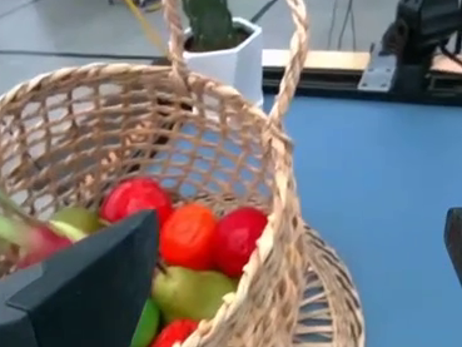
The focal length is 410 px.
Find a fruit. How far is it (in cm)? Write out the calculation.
Position in the image: (241, 227)
Opposite edges: (220, 268), (250, 206)
Size in pixels = √((250 − 220)² + (268 − 206)²) = 69 px
Actual size ≈ 6.2 cm
Distance from the camera = focal length × actual size ÷ size in pixels = 410 × 6.2 ÷ 69 = 36.8 cm
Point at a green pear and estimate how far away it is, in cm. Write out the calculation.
Position in the image: (188, 291)
Opposite edges: (193, 271), (193, 320)
Size in pixels = 320 − 271 = 49 px
Actual size ≈ 3.8 cm
Distance from the camera = focal length × actual size ÷ size in pixels = 410 × 3.8 ÷ 49 = 31.8 cm
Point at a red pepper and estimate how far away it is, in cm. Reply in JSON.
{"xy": [182, 325], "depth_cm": 30.1}
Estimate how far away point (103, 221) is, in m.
0.427
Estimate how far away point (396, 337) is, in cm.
35.7
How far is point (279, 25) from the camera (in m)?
3.275
